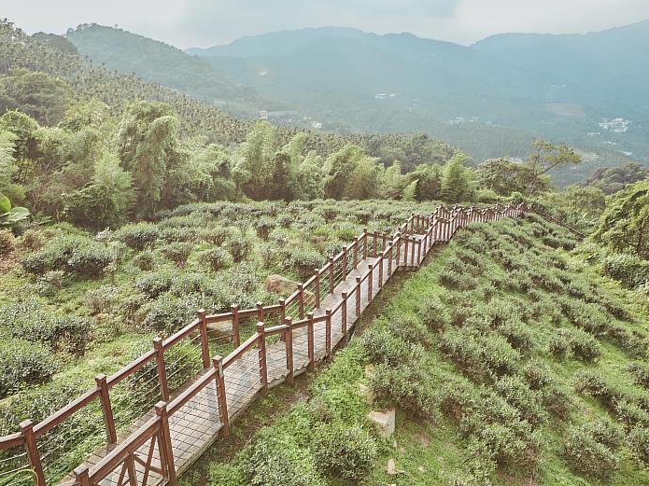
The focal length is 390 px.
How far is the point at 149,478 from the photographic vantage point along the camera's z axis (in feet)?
14.5

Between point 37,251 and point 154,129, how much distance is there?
9231 mm

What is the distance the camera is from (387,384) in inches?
247

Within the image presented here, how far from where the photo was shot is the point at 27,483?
14.2 ft

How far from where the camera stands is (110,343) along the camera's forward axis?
7.30 metres

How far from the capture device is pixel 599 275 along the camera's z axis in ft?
60.3

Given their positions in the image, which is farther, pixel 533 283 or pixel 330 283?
pixel 533 283

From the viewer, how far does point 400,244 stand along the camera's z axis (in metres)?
11.0

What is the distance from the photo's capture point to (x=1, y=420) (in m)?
5.02

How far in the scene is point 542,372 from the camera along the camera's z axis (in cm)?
808

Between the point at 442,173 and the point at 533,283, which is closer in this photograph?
the point at 533,283

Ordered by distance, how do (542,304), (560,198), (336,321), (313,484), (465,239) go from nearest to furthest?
1. (313,484)
2. (336,321)
3. (542,304)
4. (465,239)
5. (560,198)

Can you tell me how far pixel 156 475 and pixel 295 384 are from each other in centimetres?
250

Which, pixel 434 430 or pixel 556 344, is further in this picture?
pixel 556 344

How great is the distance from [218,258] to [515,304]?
28.8 ft

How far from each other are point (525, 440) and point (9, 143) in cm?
1883

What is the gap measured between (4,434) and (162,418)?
2.35m

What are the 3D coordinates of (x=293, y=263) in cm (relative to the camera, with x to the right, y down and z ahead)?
(-84, 56, 1074)

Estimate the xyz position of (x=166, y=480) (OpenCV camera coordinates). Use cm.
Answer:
(-175, 264, 440)

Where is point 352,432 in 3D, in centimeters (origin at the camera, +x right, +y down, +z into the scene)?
(38, 259, 538)

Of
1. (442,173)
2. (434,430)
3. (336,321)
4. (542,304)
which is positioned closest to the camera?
(434,430)

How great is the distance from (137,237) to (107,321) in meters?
5.51

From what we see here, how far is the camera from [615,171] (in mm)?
74529
